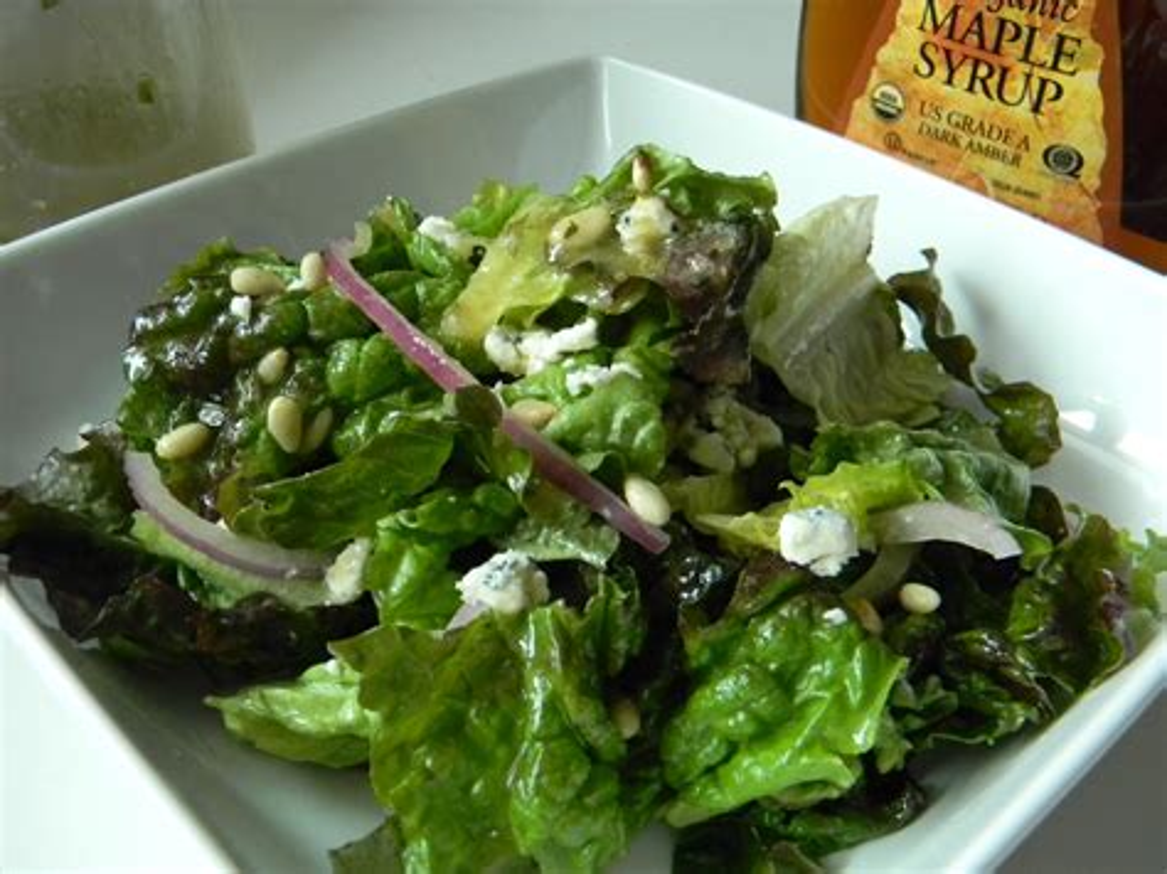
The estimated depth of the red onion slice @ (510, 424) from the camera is 34.1cm.
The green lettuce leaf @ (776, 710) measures 3.9cm across.
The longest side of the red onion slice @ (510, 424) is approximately 7.1cm.
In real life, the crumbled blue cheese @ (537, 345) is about 1.9cm long.
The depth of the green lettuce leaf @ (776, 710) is 31.6cm.
